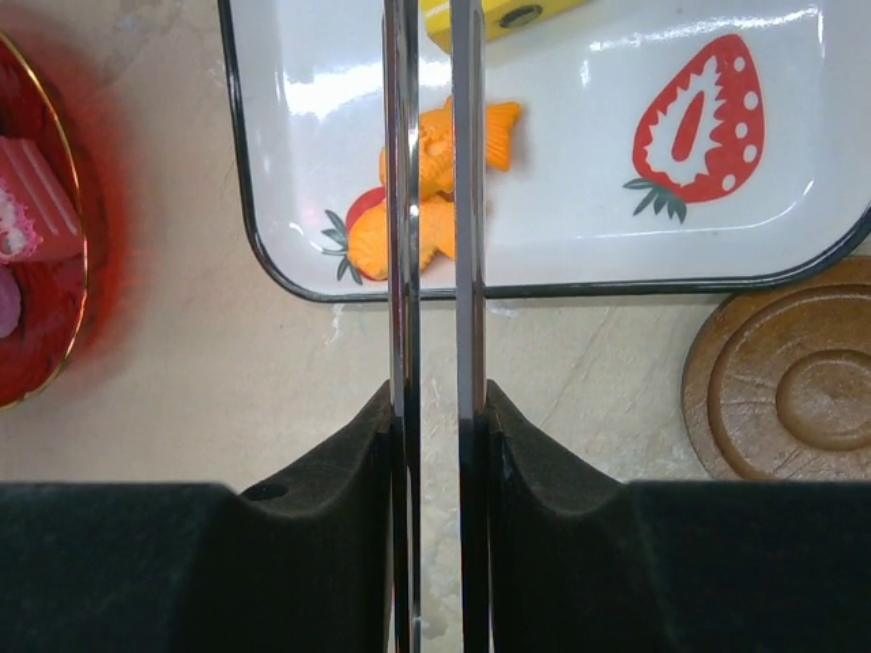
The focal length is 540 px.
Operator: To slip past the pink sweet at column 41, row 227 without contact, should the gripper travel along the left or right part of the frame?
[A] left
[B] right
Robot: [B] right
Operator: If the goal is to get the pink sweet nearer the photo's vertical midline, should I tap its right or left side?
[A] left
[B] right
Robot: [A] left
Operator: In a list sorted by decreasing x-coordinate, would an object exactly at the image centre come after or before the white strawberry-print tray at column 690, row 157?
[A] before
[B] after
Robot: [B] after
